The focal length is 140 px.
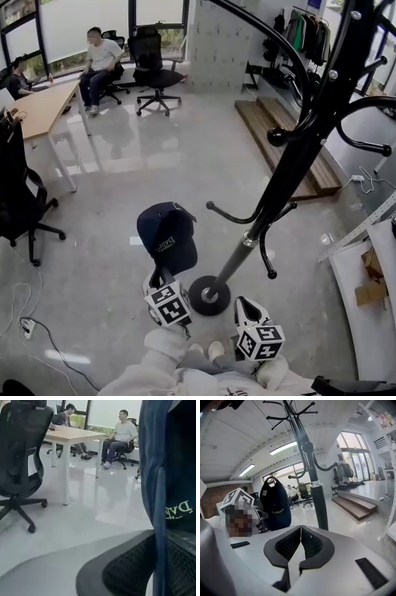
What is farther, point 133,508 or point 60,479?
point 60,479

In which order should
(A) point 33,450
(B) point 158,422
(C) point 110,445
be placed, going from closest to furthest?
(B) point 158,422
(A) point 33,450
(C) point 110,445

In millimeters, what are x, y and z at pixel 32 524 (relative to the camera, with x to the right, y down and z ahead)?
(-558, 228, 1223)

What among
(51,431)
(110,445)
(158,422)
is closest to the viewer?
(158,422)

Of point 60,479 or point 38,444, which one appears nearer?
point 38,444

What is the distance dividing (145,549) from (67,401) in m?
4.423

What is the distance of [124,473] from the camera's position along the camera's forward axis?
2566mm

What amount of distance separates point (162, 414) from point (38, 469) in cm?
121.7

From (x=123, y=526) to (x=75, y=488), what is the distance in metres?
0.884

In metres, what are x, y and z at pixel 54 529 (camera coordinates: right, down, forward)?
(-0.386, 0.280, 1.297)

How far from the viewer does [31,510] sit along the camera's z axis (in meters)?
1.476

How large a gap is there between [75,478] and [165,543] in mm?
2220

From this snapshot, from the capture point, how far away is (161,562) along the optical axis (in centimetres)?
9.8

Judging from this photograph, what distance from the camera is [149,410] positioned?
0.084 m

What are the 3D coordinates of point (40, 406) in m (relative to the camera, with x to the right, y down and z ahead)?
(-0.431, -0.564, 0.819)

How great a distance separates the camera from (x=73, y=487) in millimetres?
1986

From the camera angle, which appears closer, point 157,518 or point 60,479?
point 157,518

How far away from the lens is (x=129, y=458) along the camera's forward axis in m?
3.005

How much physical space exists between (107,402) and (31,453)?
3064 mm

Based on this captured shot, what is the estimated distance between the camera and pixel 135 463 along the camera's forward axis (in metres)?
3.028

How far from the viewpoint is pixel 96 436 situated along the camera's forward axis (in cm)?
167.1

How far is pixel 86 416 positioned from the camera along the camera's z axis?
346.2cm

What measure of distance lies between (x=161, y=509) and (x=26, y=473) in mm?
1117
